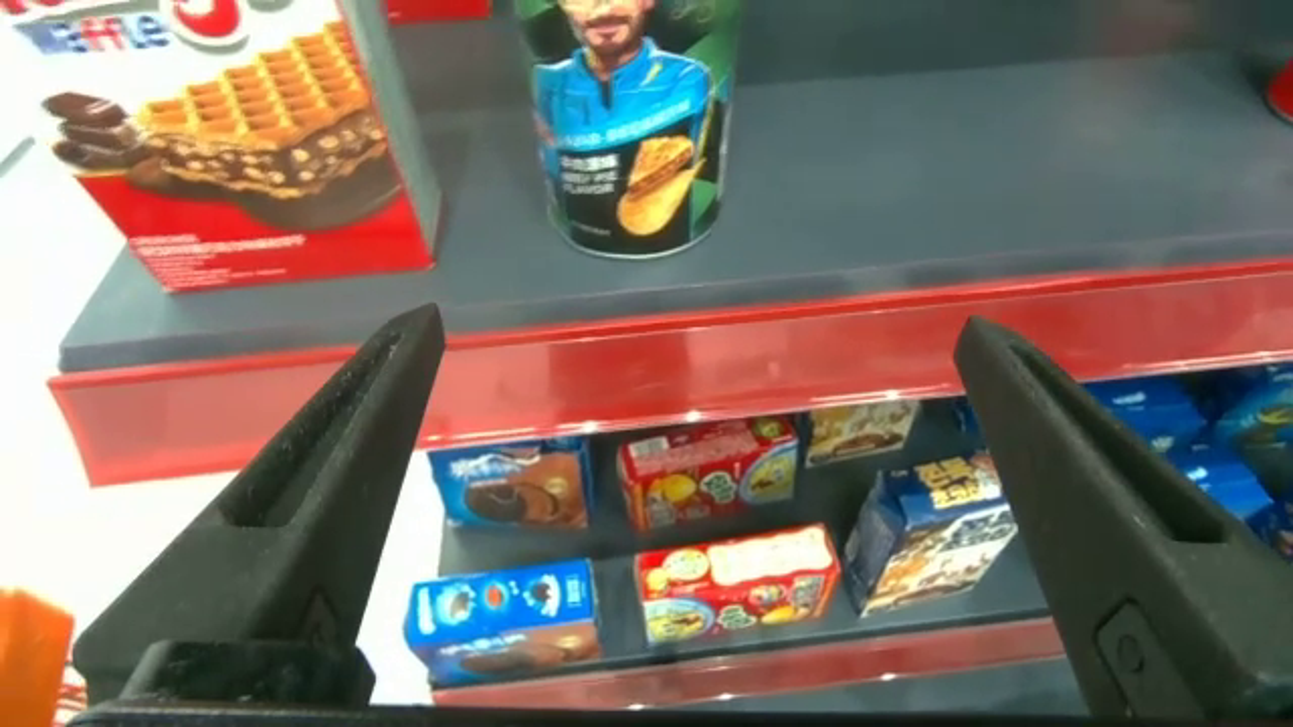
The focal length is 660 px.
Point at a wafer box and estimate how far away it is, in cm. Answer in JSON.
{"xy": [223, 138], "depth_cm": 18.3}
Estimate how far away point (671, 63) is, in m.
0.180
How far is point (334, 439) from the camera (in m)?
0.094
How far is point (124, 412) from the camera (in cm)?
20.8
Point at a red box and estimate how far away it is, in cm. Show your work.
Pixel: (720, 586)
Opposite edges: (642, 600), (837, 567)
Apparent size = sqrt((837 - 642)^2 + (600 - 567)^2) = 198 px
Real size: about 14.0 cm
Depth = focal length * real size / apparent size = 660 * 14.0 / 198 = 46.7 cm
